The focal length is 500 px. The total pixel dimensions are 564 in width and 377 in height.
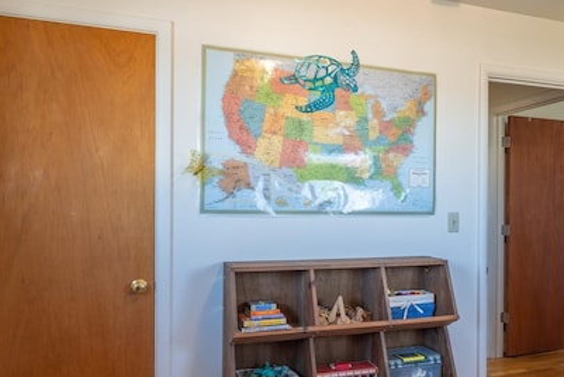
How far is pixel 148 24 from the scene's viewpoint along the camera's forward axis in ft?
7.45

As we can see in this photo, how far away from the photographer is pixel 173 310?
2.25 meters

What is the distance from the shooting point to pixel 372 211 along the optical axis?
8.13 ft

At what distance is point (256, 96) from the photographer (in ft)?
7.76

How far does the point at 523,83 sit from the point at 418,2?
81 cm

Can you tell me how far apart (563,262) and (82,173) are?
148 inches

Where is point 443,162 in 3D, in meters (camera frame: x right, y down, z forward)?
(0.88, -0.14, 2.61)

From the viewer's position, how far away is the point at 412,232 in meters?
2.54

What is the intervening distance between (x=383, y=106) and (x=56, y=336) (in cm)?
181

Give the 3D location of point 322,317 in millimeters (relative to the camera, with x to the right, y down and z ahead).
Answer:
(184, 574, 2170)

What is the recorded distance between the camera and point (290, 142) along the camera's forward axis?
239cm

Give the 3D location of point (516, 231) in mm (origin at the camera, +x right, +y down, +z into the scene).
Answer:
(1942, 352, 3879)

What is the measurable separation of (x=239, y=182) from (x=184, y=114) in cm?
38

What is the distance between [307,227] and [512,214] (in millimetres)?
2308

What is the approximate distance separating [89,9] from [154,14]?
0.25 meters

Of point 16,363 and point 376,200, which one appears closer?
point 16,363

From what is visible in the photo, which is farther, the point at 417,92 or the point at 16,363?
the point at 417,92

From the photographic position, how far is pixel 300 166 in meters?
2.39

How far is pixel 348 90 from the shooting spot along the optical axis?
247cm

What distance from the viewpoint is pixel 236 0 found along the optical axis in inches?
93.7
